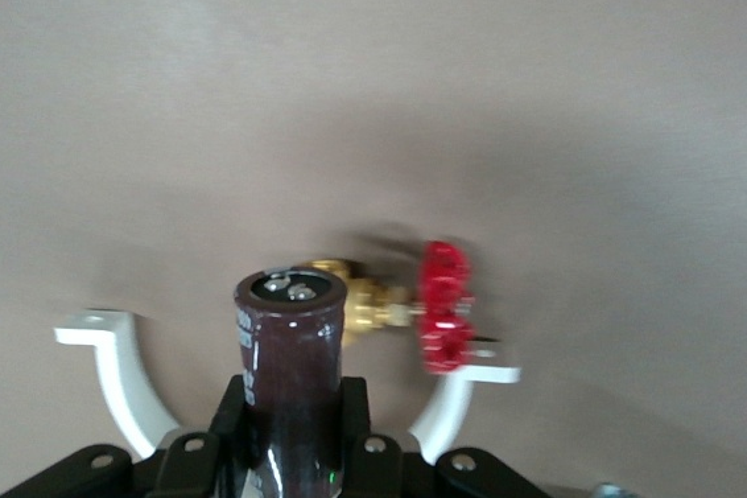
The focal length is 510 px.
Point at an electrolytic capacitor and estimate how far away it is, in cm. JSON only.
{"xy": [288, 387], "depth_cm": 13.3}
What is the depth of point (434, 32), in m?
0.200
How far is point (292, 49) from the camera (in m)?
0.208
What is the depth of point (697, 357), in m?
0.220
